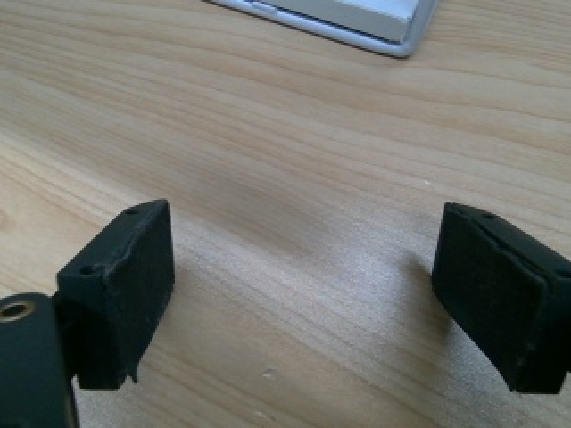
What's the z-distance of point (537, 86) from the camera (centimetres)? 14.4cm.
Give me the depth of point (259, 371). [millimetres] 94mm.
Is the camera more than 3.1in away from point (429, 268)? Yes.
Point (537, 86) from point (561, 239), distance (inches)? 2.5in.
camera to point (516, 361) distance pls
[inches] 2.7in.
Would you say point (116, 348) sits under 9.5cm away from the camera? Yes.
